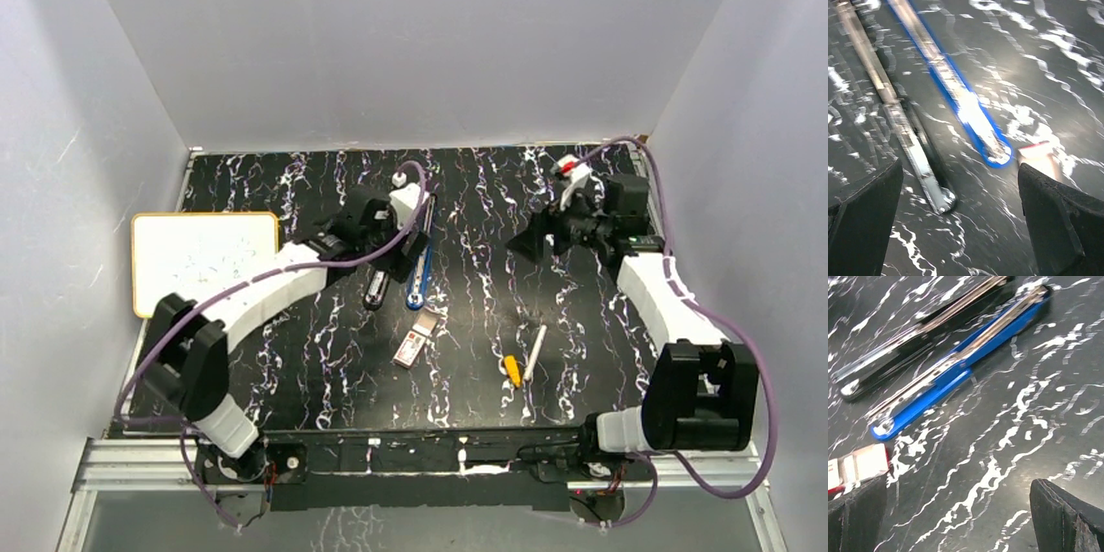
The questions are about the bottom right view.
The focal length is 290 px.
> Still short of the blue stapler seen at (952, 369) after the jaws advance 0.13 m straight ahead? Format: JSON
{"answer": true}
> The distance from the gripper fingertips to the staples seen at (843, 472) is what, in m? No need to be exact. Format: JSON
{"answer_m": 0.28}
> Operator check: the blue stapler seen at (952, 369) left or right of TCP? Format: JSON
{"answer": "left"}
